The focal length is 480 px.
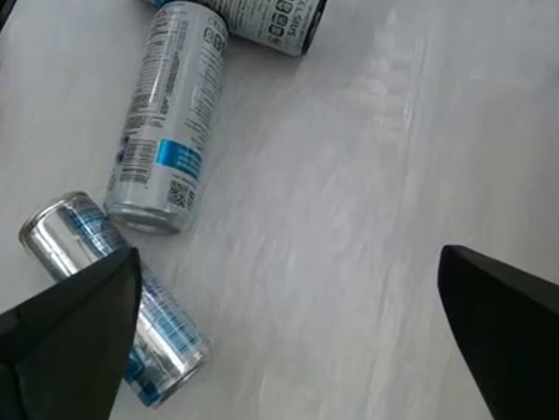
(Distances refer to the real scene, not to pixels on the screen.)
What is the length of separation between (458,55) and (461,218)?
0.139 meters

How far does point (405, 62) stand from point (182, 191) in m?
0.219

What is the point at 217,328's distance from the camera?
325 mm

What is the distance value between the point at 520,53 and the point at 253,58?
22.2 centimetres

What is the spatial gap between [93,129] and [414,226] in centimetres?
25.2

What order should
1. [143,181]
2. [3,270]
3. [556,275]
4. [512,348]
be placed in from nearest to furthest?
[512,348] → [143,181] → [3,270] → [556,275]

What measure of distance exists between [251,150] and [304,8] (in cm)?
10.8

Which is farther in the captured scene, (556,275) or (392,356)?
(556,275)

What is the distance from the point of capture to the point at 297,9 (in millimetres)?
334

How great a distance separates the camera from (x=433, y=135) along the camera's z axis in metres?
0.378

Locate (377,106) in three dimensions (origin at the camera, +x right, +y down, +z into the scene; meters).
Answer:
(0.077, -0.082, 0.380)

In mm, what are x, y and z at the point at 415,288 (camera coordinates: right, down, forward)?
(96, 55, 346)

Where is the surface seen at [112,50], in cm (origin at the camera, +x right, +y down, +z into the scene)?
(-13.5, -12.9, 37.0)

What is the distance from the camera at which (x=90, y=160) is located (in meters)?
0.345

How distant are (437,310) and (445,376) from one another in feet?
0.143

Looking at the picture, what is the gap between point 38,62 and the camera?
0.361 metres

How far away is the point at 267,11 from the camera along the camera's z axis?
1.094 feet

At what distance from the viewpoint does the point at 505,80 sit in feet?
1.302

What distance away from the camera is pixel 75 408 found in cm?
7.3

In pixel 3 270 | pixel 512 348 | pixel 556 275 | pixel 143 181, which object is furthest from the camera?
pixel 556 275

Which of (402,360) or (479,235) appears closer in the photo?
(402,360)

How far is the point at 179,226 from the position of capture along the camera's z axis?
298 mm
